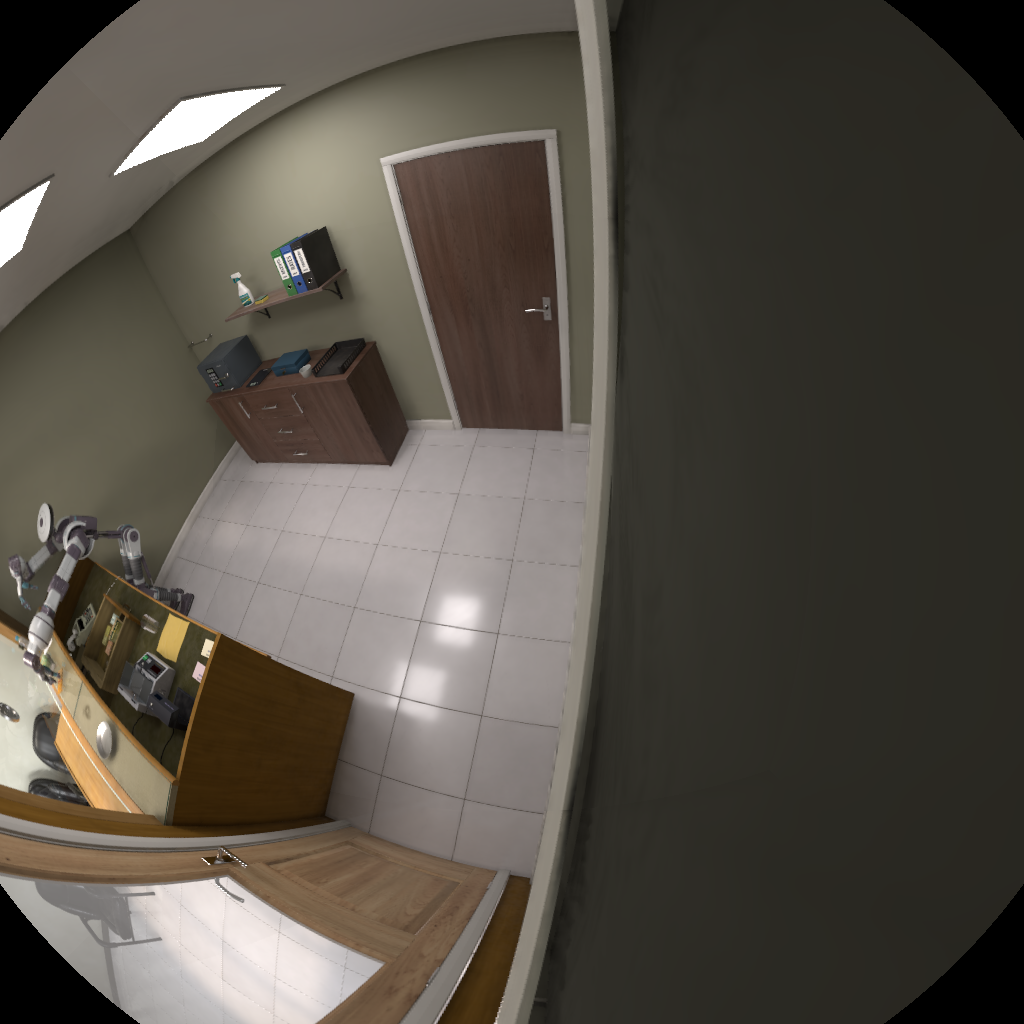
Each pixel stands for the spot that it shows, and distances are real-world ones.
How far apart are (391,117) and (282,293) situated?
1.292m

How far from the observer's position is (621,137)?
1.092m

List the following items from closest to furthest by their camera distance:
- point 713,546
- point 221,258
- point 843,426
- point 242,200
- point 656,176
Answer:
point 843,426 < point 713,546 < point 656,176 < point 242,200 < point 221,258

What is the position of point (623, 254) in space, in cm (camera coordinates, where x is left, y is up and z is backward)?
(-58.2, 134.4, -161.9)

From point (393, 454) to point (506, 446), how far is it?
2.854 ft

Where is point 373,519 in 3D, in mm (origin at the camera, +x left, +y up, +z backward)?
(958, -52, -2522)

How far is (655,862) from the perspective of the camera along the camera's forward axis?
1.087 ft

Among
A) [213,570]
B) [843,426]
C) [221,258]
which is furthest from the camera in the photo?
[213,570]

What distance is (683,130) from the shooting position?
1.160 feet

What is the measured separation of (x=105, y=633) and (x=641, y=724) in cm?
286.1

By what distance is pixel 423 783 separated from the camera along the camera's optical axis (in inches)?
60.30

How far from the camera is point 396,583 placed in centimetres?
221.6

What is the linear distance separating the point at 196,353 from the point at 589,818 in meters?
4.416

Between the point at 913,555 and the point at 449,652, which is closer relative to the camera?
the point at 913,555

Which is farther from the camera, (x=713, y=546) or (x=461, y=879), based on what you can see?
(x=461, y=879)

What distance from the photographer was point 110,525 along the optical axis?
1.849 metres

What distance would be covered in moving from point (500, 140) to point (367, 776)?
3.228 meters

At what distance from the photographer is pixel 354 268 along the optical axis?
73.79 inches

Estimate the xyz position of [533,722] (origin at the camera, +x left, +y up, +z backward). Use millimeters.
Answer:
(-106, -1035, -1680)

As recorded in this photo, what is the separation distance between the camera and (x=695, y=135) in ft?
1.029

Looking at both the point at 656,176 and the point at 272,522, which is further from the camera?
the point at 272,522

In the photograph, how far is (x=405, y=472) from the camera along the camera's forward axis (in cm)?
274.2

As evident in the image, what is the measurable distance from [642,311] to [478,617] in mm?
1680
